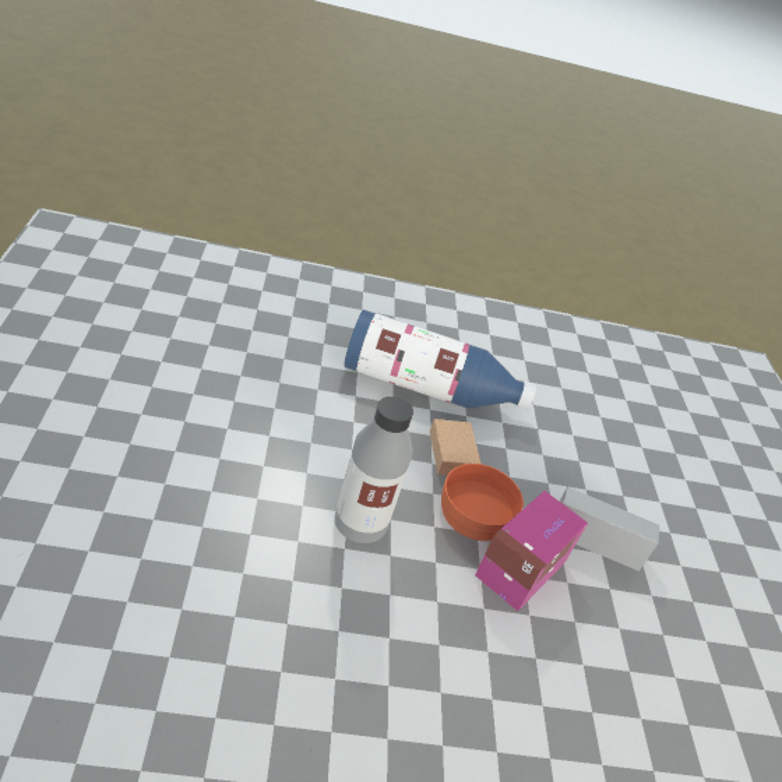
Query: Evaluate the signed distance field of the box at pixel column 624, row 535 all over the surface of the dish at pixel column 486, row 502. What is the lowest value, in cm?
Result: 3
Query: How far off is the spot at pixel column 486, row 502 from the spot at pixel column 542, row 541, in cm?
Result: 10
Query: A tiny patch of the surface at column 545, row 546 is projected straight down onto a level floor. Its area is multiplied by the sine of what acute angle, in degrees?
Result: 90
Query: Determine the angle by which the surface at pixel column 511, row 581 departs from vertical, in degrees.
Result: 0
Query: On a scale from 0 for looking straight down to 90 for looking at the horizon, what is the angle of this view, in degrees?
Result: 51
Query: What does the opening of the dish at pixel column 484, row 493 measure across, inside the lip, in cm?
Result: 8
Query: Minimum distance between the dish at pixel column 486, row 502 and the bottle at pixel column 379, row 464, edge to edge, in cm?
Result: 5
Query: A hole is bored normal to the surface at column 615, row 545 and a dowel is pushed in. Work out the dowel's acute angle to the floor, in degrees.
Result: 0
